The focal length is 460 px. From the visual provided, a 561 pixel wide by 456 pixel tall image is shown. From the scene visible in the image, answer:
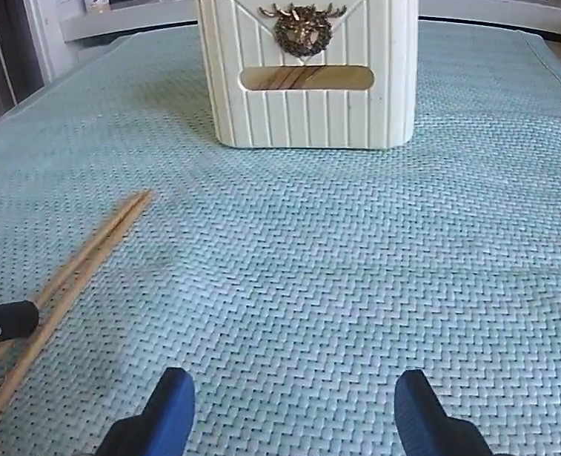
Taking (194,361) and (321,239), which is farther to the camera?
(321,239)

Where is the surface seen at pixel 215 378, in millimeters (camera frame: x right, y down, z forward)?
(-29, 66, 192)

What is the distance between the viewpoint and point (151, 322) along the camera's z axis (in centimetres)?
21.7

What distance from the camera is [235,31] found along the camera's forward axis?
0.996 feet

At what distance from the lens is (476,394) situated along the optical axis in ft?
0.560

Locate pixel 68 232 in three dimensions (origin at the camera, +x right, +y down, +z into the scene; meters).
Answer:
(-0.149, 0.002, 0.296)

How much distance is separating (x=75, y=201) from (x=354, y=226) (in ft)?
0.698

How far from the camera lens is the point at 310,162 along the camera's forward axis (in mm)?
340

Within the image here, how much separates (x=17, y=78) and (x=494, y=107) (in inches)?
37.95

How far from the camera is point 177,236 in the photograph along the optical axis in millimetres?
275

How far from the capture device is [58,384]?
0.190 metres

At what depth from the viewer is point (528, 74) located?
49.2 cm

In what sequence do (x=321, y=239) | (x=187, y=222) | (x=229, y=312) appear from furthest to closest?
(x=187, y=222) → (x=321, y=239) → (x=229, y=312)

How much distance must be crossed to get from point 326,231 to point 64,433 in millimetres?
180

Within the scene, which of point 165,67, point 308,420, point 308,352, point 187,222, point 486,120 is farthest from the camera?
point 165,67

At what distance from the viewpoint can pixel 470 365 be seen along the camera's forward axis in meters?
0.183

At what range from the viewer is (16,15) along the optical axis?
2.553ft

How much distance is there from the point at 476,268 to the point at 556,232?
7.1cm

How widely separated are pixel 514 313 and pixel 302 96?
0.695 feet

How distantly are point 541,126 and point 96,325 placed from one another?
381 millimetres

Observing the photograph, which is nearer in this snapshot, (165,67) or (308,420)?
(308,420)

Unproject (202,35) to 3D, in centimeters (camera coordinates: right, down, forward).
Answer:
(-5.9, -14.5, 31.8)

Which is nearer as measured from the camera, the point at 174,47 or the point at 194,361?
the point at 194,361
